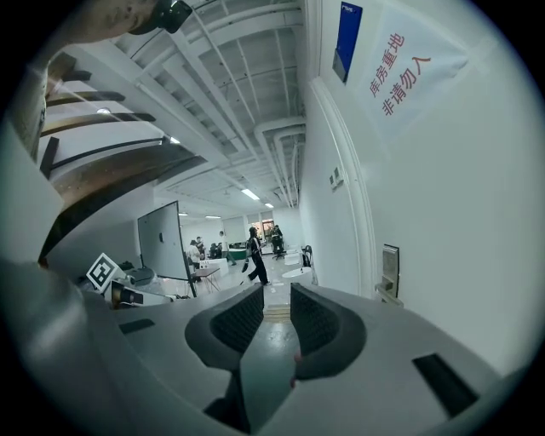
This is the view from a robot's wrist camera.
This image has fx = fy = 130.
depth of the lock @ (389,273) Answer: 31 centimeters
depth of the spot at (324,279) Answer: 176 centimeters
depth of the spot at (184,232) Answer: 452 centimeters
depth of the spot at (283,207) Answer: 472 centimeters
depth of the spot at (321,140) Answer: 77 centimeters
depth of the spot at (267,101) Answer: 110 centimeters
